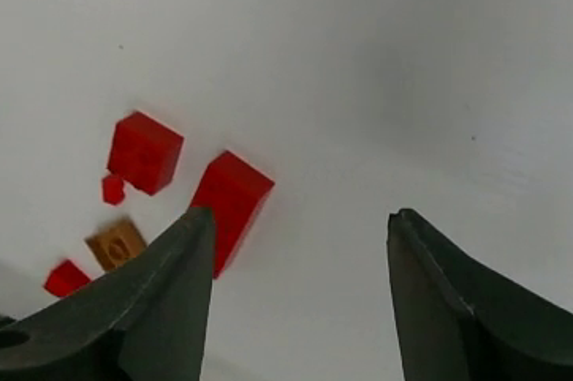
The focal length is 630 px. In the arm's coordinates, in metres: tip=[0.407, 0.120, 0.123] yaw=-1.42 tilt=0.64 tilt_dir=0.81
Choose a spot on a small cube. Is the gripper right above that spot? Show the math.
Small cube: pixel (231, 190)
Going straight down, the gripper lands at: (437, 71)
Error right in the image ≈ -0.094 m
Error up in the image ≈ -0.067 m
Image right, in the arm's axes = (cos(yaw), sin(yaw)) = (cos(-1.42), sin(-1.42)) = (0.150, -0.989)
Image up, in the arm's axes = (-sin(yaw), cos(yaw)) = (0.989, 0.150)
Move = error right * image right + error up * image up = -0.094 * (0.150, -0.989) + (-0.067) * (0.989, 0.150) = (-0.080, 0.083) m
New position = tip + move = (0.407, 0.120) + (-0.080, 0.083) = (0.327, 0.203) m
Distance to move = sqrt((-0.080)^2 + 0.083^2) = 0.115 m
Lined up (within 0.02 m)? 0.115 >= 0.02, so no
